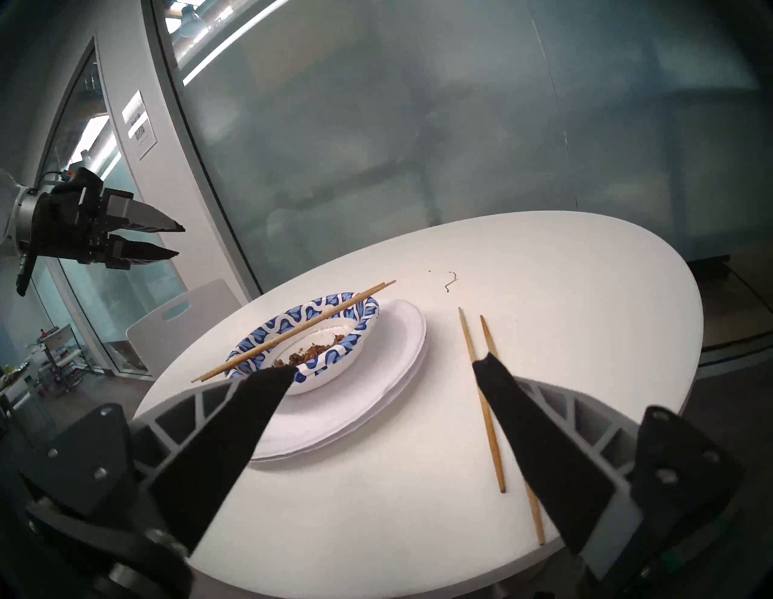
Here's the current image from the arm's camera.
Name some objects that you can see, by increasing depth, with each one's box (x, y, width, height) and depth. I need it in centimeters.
wooden chopstick: [480, 315, 65, 230], 13.7 cm
white plate: [252, 300, 174, 160], 25.7 cm
brown food scraps: [274, 334, 71, 33], 32.9 cm
blue and white bowl: [226, 292, 153, 103], 36.5 cm
white chair: [126, 279, 115, 98], 95.7 cm
white paper sign: [122, 91, 35, 68], 119.8 cm

